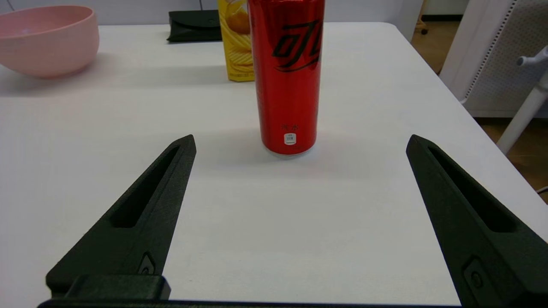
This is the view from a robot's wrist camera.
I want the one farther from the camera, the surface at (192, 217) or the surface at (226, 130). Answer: Checking the surface at (192, 217) against the surface at (226, 130), the farther from the camera turns out to be the surface at (226, 130).
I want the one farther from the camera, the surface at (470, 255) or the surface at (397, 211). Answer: Checking the surface at (470, 255) against the surface at (397, 211), the farther from the camera turns out to be the surface at (397, 211).
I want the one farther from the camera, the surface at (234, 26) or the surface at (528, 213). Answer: Checking the surface at (234, 26) against the surface at (528, 213), the farther from the camera turns out to be the surface at (234, 26).
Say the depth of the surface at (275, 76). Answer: The surface at (275, 76) lies at roughly 230 mm from the camera.
